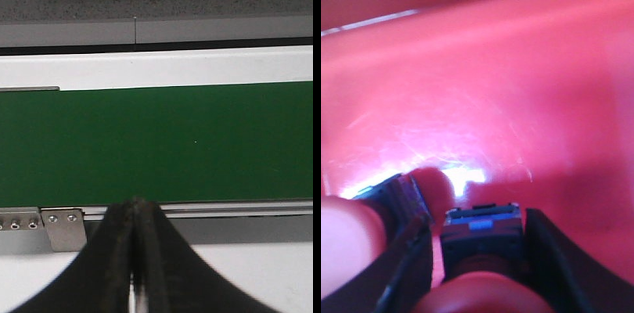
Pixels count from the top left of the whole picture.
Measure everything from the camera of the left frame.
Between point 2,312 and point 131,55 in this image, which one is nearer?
point 2,312

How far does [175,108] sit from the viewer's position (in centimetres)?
39.2

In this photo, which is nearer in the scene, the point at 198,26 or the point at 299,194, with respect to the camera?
the point at 299,194

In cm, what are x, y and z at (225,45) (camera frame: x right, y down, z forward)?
(10.4, -16.7, 58.3)

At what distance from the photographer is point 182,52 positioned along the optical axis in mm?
572

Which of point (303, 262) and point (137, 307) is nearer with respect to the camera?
point (137, 307)

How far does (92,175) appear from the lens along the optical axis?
33.3cm

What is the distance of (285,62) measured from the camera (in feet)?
1.84

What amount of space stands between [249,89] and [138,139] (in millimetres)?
136

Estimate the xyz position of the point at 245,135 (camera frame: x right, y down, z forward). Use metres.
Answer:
(0.083, -0.020, 0.368)

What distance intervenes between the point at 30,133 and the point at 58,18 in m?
0.23

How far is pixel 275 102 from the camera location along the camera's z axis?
399 millimetres

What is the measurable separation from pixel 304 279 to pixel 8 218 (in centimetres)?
26.0

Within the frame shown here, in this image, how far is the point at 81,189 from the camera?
0.32m

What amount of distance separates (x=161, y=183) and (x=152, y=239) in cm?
23.6

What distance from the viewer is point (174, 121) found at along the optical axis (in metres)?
0.38

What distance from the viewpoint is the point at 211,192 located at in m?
0.32
